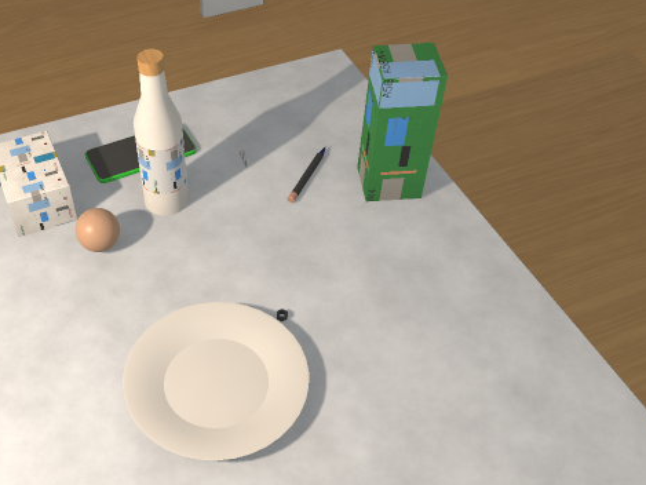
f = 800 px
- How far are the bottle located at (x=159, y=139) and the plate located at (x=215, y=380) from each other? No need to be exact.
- ~30cm
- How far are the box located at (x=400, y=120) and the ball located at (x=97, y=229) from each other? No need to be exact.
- ~40cm
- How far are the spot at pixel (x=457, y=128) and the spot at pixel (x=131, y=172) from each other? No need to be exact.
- ~172cm
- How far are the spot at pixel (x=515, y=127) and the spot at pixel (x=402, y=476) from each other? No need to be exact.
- ~201cm
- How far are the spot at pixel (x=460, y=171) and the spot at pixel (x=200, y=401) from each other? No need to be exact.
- ~178cm
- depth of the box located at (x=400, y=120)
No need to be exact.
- ~100cm
